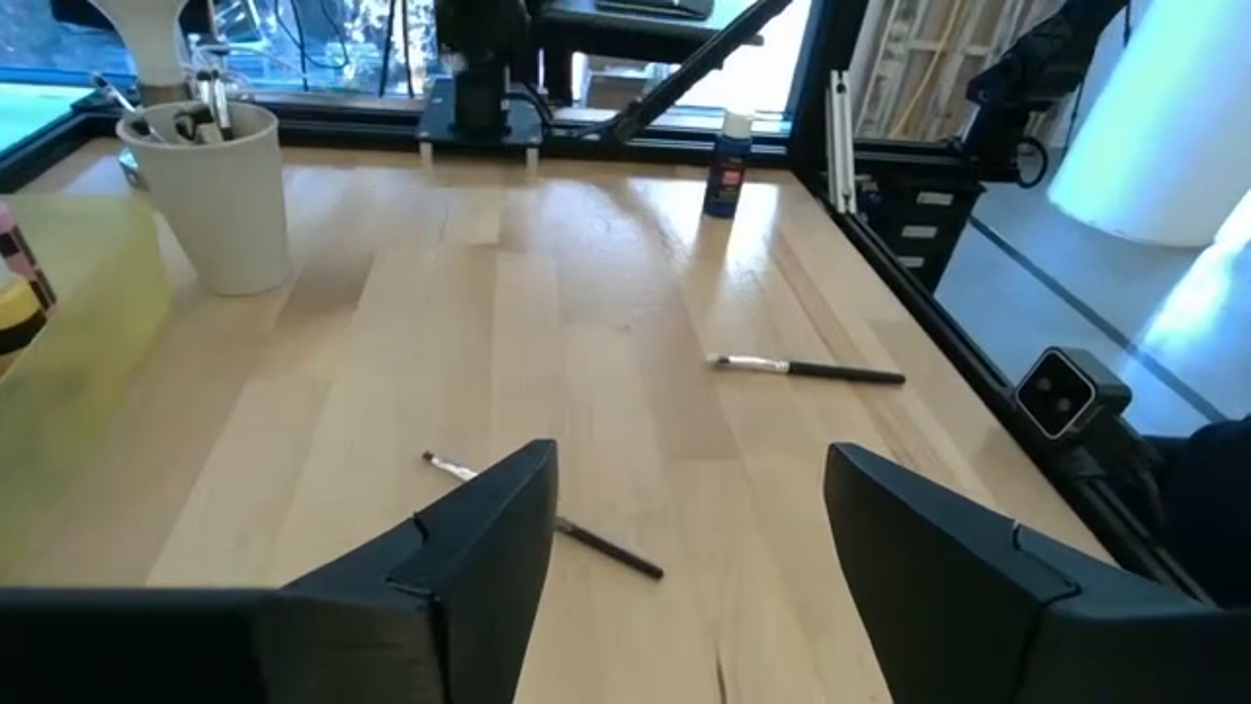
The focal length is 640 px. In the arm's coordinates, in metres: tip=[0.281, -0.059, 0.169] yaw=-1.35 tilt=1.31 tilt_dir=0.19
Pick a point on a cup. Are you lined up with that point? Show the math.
Cup: pixel (215, 182)
Where the gripper would land, going straight down: below the image
Gap right in the image ≈ -0.251 m
Gap up in the image ≈ 0.286 m
Image right, in the arm's axes = (cos(yaw), sin(yaw)) = (cos(-1.35), sin(-1.35)) = (0.219, -0.976)
Image up, in the arm's axes = (-sin(yaw), cos(yaw)) = (0.976, 0.219)
Move = gap right × image right + gap up × image up = -0.251 × (0.219, -0.976) + 0.286 × (0.976, 0.219) = (0.224, 0.308) m
New position = tip + move = (0.281, -0.059) + (0.224, 0.308) = (0.505, 0.249) m
Distance to move = √(0.224² + 0.308²) = 0.381 m
Lined up (within 0.02 m)? 0.381 ≥ 0.02, so no
